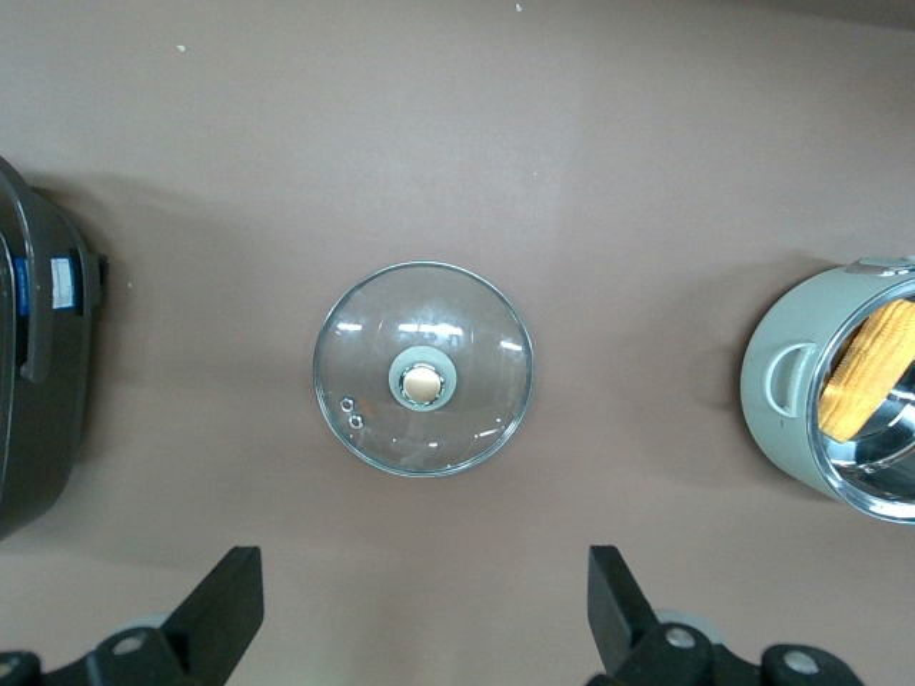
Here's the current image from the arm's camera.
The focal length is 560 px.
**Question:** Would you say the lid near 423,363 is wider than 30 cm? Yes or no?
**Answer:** no

